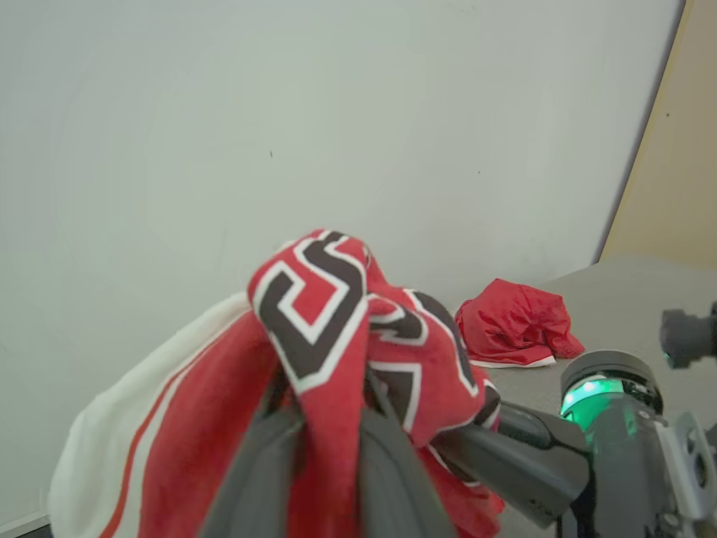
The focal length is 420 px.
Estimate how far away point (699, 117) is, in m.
1.22
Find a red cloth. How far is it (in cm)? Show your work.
Pixel: (512, 322)
Endpoints: (510, 282), (524, 365)
Apparent size = √((524 - 510)² + (365 - 282)²) = 84 px
Physical size ≈ 11.1 cm
Distance from the camera = focal length × physical size / apparent size = 420 × 11.1 / 84 = 55.5 cm
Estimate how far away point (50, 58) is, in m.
0.45
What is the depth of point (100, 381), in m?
0.62
